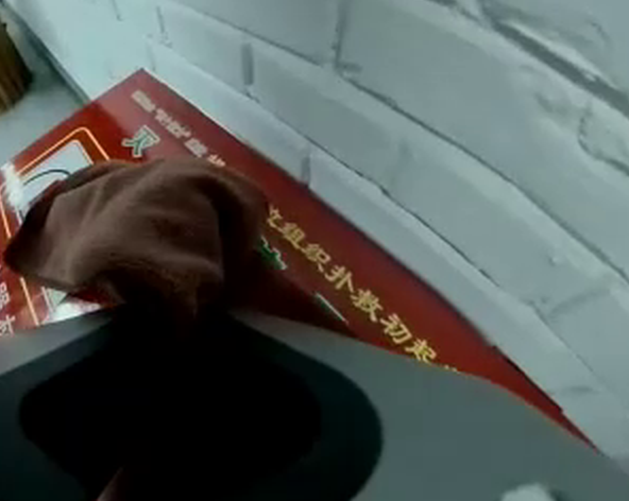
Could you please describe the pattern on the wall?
The wall shows rows of bricks separated by recessed joints.

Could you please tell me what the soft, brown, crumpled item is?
A brown cloth

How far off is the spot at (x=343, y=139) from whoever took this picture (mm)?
~188 mm

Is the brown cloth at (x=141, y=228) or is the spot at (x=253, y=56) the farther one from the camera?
the spot at (x=253, y=56)

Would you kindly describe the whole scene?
A crumpled brown cloth is in front of a red panel printed with Chinese characters, next to a white-painted brick wall. A grey and black surface, probably part of the gripper, fills the bottom of the view.

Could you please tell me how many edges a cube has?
Twelve edges

